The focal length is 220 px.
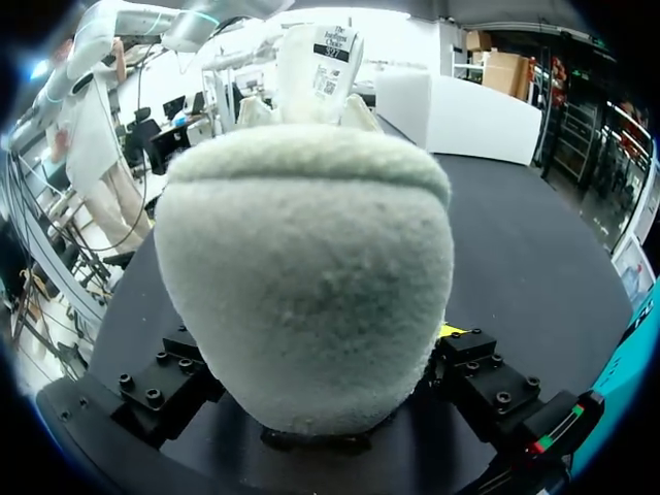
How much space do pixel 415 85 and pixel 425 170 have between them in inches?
15.10

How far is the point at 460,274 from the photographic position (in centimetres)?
14.6

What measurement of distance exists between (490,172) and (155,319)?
47.1 centimetres

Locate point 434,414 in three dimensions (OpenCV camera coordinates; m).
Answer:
(0.056, 0.092, 0.081)

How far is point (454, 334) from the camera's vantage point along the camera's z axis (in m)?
0.07

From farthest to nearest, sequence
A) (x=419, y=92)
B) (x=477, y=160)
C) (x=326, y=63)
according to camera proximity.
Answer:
1. (x=477, y=160)
2. (x=419, y=92)
3. (x=326, y=63)

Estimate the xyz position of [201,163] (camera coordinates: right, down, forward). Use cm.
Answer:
(-2.5, -1.5, 3.4)

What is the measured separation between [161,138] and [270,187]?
7.132 ft

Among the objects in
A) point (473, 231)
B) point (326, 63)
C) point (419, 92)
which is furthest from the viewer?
point (419, 92)

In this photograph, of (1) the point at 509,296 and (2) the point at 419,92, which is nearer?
(1) the point at 509,296

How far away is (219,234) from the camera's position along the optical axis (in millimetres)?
34

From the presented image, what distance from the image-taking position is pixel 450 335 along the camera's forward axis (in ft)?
0.23

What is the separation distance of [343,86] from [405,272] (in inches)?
5.19

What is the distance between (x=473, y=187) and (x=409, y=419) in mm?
278

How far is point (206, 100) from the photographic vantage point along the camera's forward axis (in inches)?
59.83

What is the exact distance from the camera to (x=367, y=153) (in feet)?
0.12

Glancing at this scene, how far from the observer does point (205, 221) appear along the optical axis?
3.4 centimetres

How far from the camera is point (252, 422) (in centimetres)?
8.3

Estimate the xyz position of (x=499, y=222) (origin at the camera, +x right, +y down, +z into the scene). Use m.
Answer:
(0.186, -0.023, 0.189)

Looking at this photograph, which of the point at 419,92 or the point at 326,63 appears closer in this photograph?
the point at 326,63

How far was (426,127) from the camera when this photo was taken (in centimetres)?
29.9

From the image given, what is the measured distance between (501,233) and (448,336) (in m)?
0.17

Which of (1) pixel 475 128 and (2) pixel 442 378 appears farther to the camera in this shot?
(1) pixel 475 128
